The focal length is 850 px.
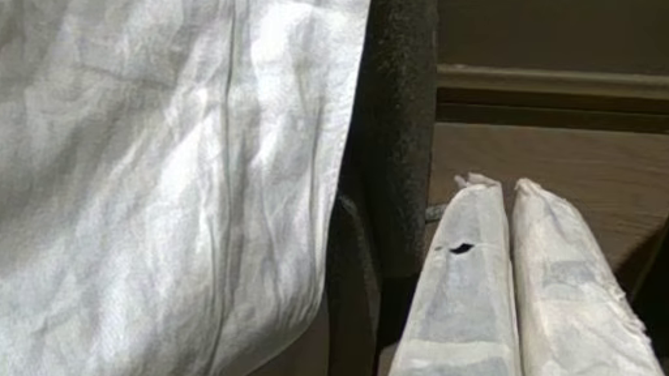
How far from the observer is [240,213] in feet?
0.732

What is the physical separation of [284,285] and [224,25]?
0.233 ft

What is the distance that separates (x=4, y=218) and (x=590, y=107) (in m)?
0.792

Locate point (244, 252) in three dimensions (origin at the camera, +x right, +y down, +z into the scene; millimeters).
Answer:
(-22, 17, 221)

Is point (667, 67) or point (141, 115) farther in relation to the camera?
point (667, 67)

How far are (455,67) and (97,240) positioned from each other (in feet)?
2.417

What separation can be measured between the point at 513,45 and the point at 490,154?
11.7cm

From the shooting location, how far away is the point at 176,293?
0.197 meters

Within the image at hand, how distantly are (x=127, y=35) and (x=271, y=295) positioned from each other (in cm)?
7.3

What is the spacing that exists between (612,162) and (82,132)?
0.759m

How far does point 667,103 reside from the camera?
86.4 cm

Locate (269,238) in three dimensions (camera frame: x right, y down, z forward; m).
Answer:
(-0.017, 0.014, 0.230)

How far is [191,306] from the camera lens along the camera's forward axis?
199 millimetres

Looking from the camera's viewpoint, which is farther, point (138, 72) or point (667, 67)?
point (667, 67)

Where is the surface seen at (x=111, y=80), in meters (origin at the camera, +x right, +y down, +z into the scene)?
(-0.050, -0.024, 0.204)

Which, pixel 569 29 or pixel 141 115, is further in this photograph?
pixel 569 29

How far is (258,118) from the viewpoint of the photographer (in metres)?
0.237

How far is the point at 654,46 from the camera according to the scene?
82.5 centimetres

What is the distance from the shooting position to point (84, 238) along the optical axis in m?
0.189

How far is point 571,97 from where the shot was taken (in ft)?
2.914

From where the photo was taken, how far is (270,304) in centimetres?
22.4
